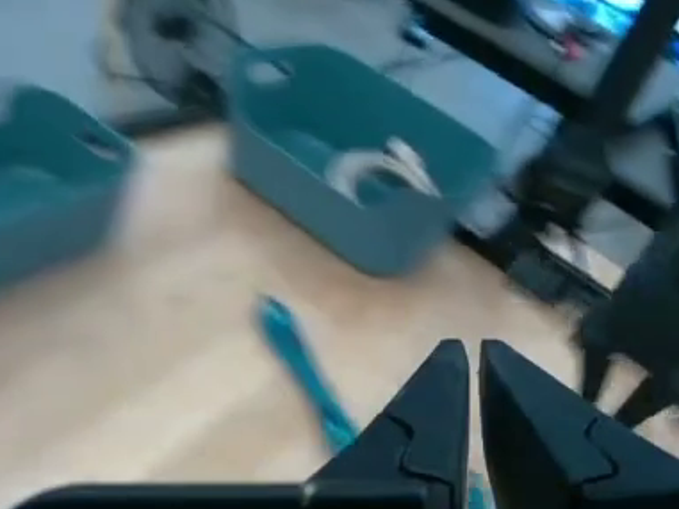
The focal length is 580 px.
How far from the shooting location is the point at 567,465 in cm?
5.9

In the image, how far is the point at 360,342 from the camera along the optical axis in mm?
506

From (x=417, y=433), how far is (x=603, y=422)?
0.023m

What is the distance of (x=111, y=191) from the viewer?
45.0 cm

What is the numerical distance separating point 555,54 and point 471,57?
137 mm

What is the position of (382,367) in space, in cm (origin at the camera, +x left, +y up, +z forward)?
(-3.8, -9.6, 49.0)

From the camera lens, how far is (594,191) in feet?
1.967

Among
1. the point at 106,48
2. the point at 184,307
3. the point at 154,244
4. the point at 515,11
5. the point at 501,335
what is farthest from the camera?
the point at 106,48

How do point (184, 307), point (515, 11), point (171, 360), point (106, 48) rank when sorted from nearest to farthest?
1. point (171, 360)
2. point (184, 307)
3. point (515, 11)
4. point (106, 48)

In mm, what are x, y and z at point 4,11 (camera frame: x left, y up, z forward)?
(1359, 999, 2559)

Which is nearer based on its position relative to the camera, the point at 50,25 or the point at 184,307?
the point at 184,307

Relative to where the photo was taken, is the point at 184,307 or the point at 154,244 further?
the point at 154,244

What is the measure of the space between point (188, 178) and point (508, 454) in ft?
1.879

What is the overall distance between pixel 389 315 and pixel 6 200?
33.5cm

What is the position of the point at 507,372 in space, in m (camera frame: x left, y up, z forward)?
(-0.026, -0.018, 0.086)

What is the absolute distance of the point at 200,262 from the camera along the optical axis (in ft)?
1.731

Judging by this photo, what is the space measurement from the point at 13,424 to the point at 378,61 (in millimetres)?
3099

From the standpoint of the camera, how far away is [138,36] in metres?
2.289

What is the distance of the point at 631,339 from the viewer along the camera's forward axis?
302 mm

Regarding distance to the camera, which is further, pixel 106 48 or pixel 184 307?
pixel 106 48

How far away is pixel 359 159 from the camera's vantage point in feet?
2.128

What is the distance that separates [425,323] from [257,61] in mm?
340

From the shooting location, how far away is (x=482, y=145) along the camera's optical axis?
2.097 ft
